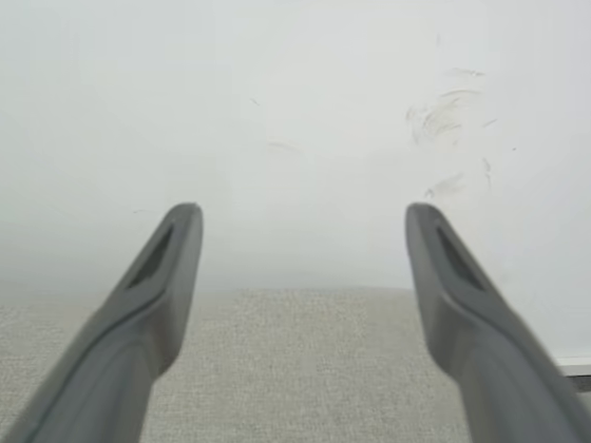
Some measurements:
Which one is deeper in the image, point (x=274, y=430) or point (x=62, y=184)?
Point (x=62, y=184)
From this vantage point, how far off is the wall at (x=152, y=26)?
Roughly 50.7cm
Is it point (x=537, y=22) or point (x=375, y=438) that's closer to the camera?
Point (x=375, y=438)
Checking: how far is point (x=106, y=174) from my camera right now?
Roughly 58.2cm
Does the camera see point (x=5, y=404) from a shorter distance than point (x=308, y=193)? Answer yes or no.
Yes
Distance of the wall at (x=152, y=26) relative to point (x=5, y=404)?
Roughly 35.9cm
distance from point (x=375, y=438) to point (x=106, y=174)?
Roughly 40.8cm
